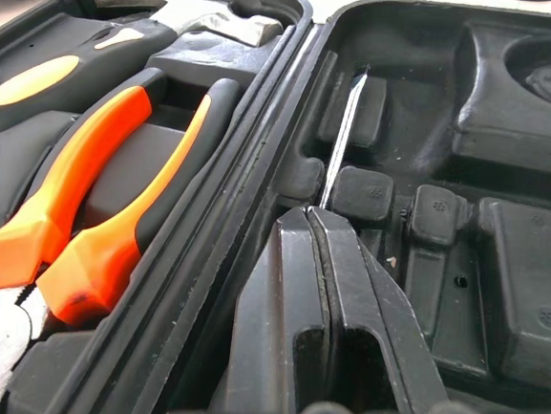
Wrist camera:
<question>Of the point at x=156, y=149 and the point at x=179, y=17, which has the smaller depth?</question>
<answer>the point at x=156, y=149</answer>
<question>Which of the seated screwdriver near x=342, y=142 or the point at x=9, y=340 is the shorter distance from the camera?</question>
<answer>the point at x=9, y=340</answer>
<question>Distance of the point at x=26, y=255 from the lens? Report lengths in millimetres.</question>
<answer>95 mm</answer>
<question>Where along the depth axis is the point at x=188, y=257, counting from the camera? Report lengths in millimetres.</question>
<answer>91 mm</answer>
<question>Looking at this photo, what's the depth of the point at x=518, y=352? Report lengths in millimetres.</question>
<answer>84 mm</answer>
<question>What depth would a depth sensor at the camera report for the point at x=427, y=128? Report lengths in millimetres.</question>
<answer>143 mm</answer>
